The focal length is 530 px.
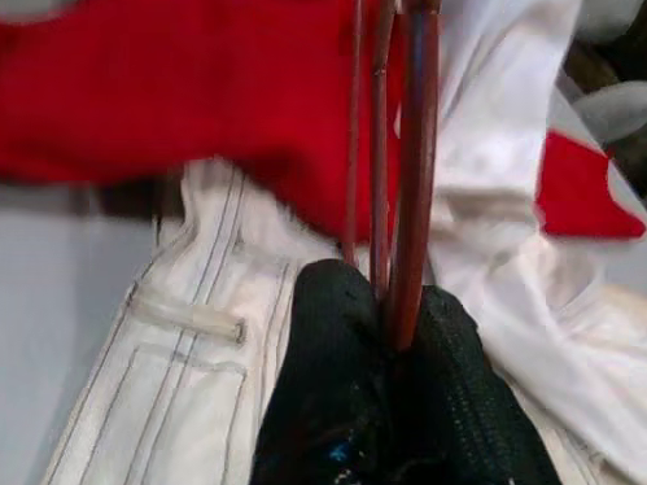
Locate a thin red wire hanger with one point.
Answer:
(402,134)

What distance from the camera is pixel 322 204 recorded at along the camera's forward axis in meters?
0.261

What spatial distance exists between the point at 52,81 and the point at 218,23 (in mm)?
82

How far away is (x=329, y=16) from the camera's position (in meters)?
0.314

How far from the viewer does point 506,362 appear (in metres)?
0.277

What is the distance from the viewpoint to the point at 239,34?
0.869 feet

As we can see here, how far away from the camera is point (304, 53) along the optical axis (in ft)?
0.905

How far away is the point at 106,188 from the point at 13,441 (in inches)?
4.75

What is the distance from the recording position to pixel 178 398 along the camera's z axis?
0.682ft

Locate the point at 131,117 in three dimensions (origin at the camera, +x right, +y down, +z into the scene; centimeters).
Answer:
(-8.3, -5.4, 23.1)

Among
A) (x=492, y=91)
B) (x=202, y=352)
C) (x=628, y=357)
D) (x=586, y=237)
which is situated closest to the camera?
(x=202, y=352)

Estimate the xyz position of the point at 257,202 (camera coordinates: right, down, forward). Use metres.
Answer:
(-0.032, -0.018, 0.253)

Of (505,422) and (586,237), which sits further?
(586,237)

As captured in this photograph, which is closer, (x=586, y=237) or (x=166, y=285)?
(x=166, y=285)

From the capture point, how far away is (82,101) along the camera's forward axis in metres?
0.233

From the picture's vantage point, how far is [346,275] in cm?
7.8

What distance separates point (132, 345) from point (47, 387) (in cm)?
3.3

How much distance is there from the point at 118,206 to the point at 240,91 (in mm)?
81
